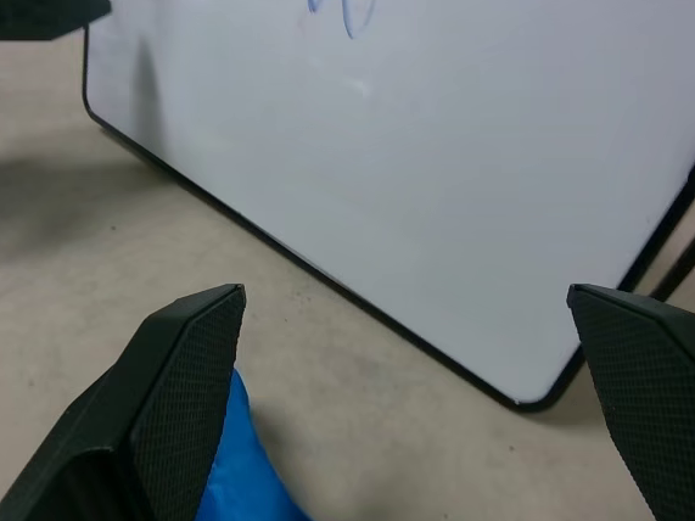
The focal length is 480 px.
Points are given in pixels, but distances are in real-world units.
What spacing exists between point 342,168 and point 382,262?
0.04m

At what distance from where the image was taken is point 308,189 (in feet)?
0.68

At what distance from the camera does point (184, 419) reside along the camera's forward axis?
7.1 cm

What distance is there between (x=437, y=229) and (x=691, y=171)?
0.260 ft

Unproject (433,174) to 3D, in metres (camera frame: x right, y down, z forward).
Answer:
(0.031, -0.031, 0.170)

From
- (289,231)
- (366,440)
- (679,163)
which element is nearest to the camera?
(679,163)

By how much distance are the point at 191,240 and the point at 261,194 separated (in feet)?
0.14

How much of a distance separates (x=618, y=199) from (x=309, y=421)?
12.3cm

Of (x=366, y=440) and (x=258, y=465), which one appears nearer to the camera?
(x=258, y=465)

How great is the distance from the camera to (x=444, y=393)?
18.6 centimetres

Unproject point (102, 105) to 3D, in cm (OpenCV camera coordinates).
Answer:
(-14.0, -8.9, 27.4)

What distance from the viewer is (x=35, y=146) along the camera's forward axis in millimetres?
272

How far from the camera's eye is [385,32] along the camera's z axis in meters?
0.16

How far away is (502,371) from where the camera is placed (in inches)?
7.07

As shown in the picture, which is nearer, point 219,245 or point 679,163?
point 679,163

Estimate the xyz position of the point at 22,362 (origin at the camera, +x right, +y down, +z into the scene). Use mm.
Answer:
(-117, 36, 173)

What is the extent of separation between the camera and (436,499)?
15.3 cm

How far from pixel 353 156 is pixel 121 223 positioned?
126 millimetres

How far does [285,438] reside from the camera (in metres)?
0.16

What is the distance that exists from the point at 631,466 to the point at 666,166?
89mm

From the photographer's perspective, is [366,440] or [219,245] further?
[219,245]

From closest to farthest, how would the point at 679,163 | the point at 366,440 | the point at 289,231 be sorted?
the point at 679,163, the point at 366,440, the point at 289,231

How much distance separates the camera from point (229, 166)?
0.752 feet
